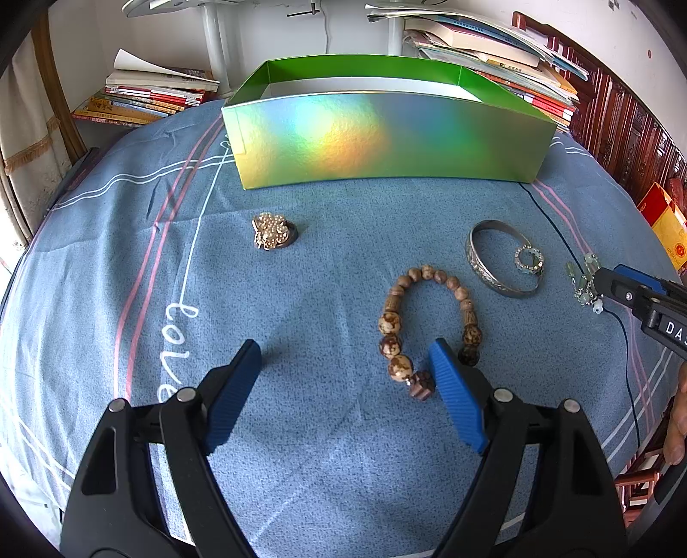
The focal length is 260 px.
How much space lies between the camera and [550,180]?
0.678 ft

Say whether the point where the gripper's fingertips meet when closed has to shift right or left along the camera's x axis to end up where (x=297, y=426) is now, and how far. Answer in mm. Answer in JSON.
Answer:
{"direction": "left", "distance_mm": 20}

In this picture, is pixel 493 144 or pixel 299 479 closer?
pixel 299 479

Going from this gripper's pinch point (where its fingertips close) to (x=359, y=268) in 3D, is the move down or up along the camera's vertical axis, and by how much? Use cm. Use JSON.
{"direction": "up", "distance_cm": 3.7}

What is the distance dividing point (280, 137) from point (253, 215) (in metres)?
0.058

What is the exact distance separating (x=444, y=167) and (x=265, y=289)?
0.541ft

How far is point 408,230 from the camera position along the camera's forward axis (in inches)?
6.61

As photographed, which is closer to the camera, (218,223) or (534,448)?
(534,448)

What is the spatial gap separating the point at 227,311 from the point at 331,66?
1.041 ft

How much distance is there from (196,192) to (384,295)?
18.2 centimetres

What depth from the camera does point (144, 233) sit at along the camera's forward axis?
0.173 m

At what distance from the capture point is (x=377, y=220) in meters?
0.173

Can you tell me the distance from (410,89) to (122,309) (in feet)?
1.313

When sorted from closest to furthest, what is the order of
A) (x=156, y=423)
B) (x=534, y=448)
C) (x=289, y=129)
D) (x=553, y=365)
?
(x=156, y=423) → (x=534, y=448) → (x=553, y=365) → (x=289, y=129)

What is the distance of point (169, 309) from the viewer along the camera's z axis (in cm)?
13.4

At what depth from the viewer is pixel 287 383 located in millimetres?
113

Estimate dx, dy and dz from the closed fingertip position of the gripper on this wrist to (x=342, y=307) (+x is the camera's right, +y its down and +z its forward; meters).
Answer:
(0.000, -0.016, 0.006)

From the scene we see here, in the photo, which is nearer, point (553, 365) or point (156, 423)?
point (156, 423)

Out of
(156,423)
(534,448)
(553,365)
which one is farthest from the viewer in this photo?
(553,365)

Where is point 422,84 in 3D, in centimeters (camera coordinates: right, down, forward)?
(11.0, -26.1, 28.7)

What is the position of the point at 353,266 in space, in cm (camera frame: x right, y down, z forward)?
(0.6, -0.3, 15.1)

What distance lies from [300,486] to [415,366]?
0.254 feet

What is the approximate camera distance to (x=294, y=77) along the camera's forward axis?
27.2cm

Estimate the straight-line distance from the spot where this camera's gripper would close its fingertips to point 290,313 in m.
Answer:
0.031

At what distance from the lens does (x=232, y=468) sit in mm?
86

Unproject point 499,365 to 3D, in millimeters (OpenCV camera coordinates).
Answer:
(81, 49, 114)

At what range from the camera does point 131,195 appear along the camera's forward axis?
205 millimetres
